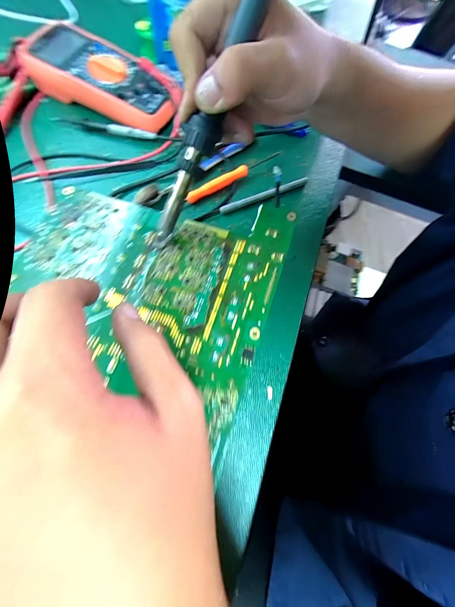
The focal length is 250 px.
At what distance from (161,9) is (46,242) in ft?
0.917

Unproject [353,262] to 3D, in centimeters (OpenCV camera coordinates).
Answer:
(45.7, -14.9, 90.7)

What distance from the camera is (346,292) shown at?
0.915 m

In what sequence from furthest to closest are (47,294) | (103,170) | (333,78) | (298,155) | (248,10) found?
(298,155)
(103,170)
(333,78)
(248,10)
(47,294)

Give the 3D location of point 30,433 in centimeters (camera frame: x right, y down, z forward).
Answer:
(-4.8, 3.2, 6.1)

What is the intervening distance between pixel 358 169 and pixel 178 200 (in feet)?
0.931

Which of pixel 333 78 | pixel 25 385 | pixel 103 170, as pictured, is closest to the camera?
pixel 25 385

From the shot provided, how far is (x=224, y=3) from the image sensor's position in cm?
13.7

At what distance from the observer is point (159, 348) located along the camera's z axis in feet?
0.360

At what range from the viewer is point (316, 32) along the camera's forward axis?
0.158 metres

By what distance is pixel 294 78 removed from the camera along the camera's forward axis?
14.3 cm

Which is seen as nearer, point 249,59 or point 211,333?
point 249,59

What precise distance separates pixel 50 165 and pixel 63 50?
5.55 inches

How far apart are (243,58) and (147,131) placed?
0.694 feet

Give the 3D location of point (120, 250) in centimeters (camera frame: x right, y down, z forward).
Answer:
(-8.4, -4.2, 19.7)

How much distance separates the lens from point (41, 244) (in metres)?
0.198

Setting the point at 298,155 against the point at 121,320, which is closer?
the point at 121,320

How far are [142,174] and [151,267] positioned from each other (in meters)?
0.155

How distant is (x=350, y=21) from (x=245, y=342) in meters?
0.710

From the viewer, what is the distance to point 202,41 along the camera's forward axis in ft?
0.465

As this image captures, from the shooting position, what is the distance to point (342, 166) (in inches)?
13.16

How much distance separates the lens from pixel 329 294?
2.890 ft
